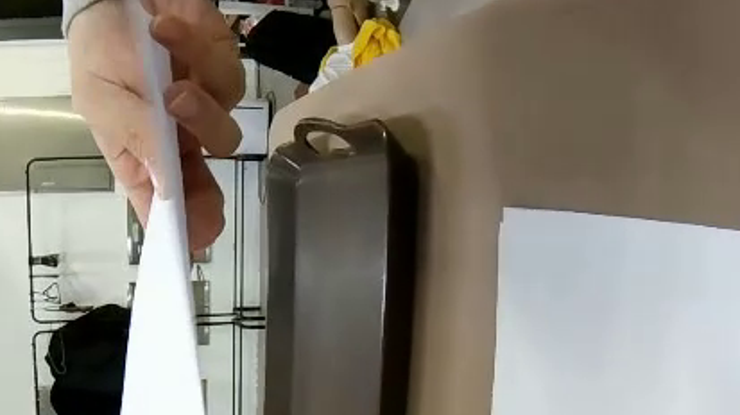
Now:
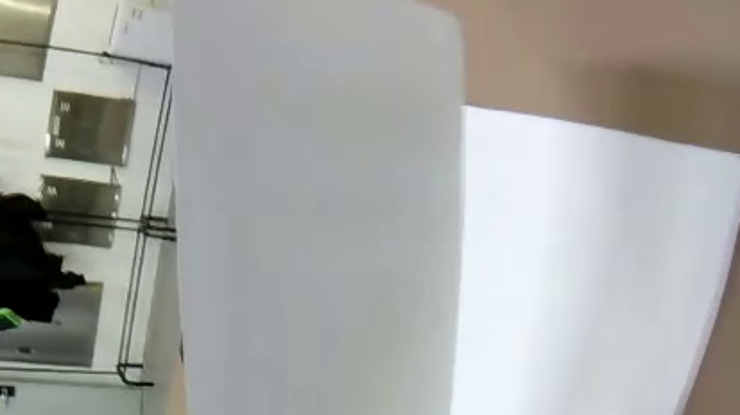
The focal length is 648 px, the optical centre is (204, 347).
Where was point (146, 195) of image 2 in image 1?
[235, 287]
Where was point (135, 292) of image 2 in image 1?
[239, 384]
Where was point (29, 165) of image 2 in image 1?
[116, 275]
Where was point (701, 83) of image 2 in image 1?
out of view
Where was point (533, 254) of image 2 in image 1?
[619, 399]
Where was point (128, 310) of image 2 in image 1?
[235, 402]
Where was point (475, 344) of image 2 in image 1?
out of view
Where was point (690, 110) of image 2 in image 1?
out of view
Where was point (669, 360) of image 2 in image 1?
out of view
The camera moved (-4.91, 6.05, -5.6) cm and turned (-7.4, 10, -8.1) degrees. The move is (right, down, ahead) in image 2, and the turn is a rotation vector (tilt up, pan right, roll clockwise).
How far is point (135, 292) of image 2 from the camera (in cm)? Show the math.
Match in image 1: (239, 384)
Lens distortion: small
Without the rotation = (239, 384) rotated by (7.4, -10, 8.1) degrees = (126, 297)
Shift in x = 126 − 135 = -9 px, too small to triangulate
Depth ≈ 448.3 cm
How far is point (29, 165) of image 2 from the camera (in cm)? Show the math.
Match in image 1: (116, 275)
Lens distortion: too large to triangulate
Depth ≈ 399.5 cm
